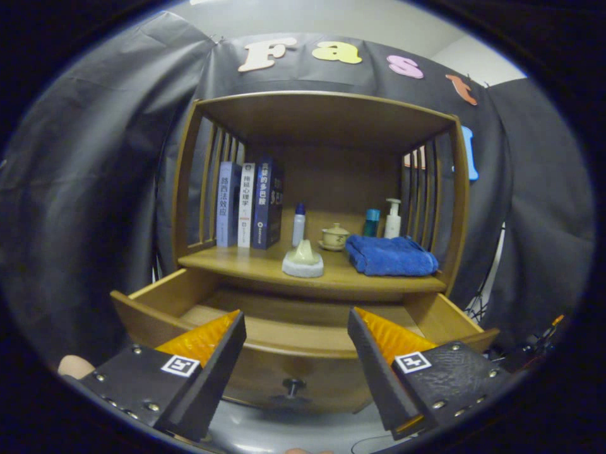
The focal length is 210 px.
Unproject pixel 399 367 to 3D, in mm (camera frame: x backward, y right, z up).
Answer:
(-58, 41, -66)

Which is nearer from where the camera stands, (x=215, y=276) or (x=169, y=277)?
(x=169, y=277)

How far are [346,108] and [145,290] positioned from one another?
21.27 inches

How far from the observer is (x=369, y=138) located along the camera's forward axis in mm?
519

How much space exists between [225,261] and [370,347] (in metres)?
0.351

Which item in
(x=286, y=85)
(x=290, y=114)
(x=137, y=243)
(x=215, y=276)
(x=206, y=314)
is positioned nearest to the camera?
(x=206, y=314)

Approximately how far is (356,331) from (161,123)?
0.917m

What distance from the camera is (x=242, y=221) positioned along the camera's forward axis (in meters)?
0.529

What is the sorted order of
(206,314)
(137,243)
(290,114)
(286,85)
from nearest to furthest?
(206,314) → (290,114) → (137,243) → (286,85)

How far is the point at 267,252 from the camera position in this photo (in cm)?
49.7

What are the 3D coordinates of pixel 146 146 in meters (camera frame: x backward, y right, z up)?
(-0.529, -0.562, 0.344)

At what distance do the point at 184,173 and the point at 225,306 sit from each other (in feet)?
1.095

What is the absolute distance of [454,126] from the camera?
29.1cm

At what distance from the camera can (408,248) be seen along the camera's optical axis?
424mm

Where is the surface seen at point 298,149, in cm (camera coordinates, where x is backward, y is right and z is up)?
(-66.4, -1.5, 30.4)

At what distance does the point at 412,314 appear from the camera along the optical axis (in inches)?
15.12

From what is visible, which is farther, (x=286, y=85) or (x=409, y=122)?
(x=286, y=85)

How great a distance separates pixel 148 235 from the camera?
598mm

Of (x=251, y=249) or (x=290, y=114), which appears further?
(x=251, y=249)

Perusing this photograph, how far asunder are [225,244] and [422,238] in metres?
0.501

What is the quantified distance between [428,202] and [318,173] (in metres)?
0.368

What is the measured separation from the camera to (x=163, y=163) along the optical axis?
0.628 m

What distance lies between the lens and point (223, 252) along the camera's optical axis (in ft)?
1.478
